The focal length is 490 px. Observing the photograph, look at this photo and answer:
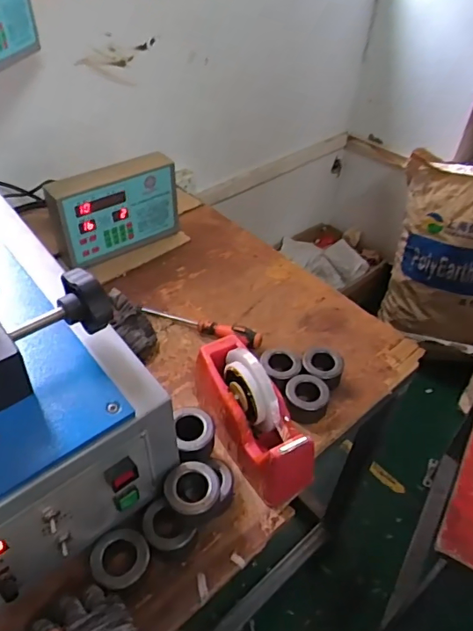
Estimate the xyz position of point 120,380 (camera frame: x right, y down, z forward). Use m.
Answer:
(-0.115, 0.065, 0.488)

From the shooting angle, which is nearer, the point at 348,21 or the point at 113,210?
the point at 113,210

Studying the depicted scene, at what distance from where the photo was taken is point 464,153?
1458 mm

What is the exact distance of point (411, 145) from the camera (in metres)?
1.45

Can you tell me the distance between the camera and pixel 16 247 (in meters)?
0.58

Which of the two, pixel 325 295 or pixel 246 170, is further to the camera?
pixel 246 170

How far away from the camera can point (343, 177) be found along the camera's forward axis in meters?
1.68

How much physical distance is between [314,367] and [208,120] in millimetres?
815

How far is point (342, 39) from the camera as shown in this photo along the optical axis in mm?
1319

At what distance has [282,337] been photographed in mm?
794

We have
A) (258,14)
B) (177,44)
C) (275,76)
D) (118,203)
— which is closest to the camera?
(118,203)

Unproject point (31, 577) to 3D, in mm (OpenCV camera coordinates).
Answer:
(-211, 269, 504)

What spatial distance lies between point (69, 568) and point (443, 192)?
1.21 m

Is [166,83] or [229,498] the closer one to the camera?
[229,498]

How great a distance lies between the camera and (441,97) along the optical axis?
4.485 ft

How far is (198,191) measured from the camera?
51.26 inches

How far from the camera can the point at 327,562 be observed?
3.756 ft

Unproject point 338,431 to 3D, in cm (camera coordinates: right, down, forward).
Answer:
(14.0, 15.9, 67.6)

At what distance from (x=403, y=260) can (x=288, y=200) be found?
46.3 cm

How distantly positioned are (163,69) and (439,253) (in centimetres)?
85.3

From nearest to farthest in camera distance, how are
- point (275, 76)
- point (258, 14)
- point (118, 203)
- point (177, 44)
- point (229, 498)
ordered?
1. point (229, 498)
2. point (118, 203)
3. point (177, 44)
4. point (258, 14)
5. point (275, 76)

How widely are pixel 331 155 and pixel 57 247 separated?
1067 millimetres

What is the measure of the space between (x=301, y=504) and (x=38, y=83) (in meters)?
1.06
